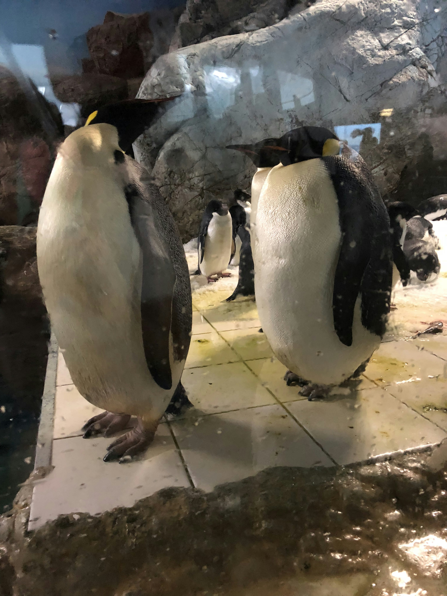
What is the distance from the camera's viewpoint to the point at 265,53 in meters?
0.97

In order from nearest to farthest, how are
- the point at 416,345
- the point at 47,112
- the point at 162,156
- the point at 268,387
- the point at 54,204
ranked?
the point at 47,112 < the point at 54,204 < the point at 162,156 < the point at 268,387 < the point at 416,345

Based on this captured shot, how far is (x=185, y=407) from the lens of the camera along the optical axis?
115 cm

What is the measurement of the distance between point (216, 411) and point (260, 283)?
1.36ft

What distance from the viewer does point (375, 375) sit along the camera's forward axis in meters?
1.34

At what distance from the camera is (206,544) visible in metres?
0.70

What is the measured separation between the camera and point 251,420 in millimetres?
1104

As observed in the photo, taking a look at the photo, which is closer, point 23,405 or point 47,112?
point 47,112

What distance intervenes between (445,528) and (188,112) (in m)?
1.06

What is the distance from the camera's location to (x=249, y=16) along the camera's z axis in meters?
0.97

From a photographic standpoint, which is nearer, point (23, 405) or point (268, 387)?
point (23, 405)

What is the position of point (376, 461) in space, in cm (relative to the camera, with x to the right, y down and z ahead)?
(38, 40, 94)

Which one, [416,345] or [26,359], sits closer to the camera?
[26,359]

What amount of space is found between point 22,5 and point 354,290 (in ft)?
3.15

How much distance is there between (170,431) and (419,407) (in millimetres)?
747

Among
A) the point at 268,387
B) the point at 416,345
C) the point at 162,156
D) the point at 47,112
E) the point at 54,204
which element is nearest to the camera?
the point at 47,112

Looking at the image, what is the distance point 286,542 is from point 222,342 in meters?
0.92

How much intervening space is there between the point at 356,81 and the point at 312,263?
1.73 ft

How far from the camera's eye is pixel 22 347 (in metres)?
0.98

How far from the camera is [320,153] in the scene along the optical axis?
1038 millimetres

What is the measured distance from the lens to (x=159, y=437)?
103cm

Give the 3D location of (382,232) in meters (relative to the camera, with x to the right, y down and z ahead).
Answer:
(0.45, -0.19, 1.09)

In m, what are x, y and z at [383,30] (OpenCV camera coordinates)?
(0.46, -0.77, 1.09)
